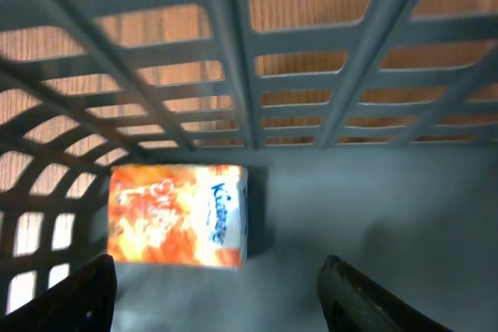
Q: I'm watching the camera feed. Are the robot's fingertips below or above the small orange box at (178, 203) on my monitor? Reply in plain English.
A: The robot's fingertips appear below the small orange box at (178, 203) in the picture.
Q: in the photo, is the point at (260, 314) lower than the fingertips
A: Yes.
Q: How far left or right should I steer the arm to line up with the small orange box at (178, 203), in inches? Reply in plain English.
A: I'd say 0.7 inches left.
